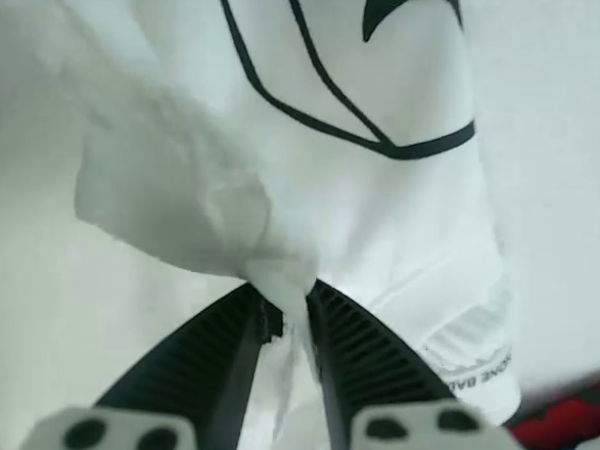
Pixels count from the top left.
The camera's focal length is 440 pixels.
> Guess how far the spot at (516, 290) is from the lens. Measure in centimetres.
16.6 cm
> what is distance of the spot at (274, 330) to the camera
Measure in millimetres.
128 mm
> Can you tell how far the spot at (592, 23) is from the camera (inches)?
5.2 in
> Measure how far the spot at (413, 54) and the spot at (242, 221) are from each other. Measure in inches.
2.9 in
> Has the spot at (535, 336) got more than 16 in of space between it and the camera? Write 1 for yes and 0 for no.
0
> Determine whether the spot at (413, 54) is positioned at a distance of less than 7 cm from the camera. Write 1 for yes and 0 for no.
0
